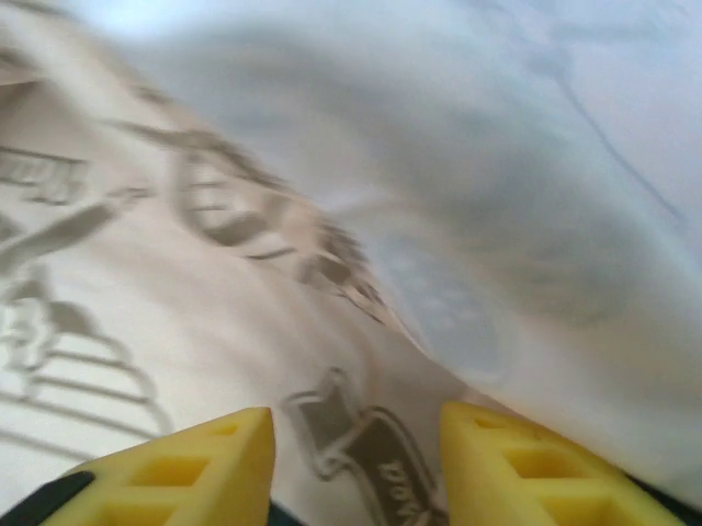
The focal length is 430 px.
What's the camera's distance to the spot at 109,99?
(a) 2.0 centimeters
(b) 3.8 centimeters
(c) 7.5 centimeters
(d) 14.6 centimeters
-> (d)
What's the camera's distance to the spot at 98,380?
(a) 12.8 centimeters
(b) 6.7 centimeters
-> (a)
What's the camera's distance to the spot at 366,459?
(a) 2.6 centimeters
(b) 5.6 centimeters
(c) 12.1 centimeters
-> (c)
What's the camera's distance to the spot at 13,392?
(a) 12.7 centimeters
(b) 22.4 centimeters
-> (a)
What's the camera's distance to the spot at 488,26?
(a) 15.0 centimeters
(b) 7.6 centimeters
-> (a)
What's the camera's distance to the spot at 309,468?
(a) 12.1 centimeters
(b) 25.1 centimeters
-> (a)
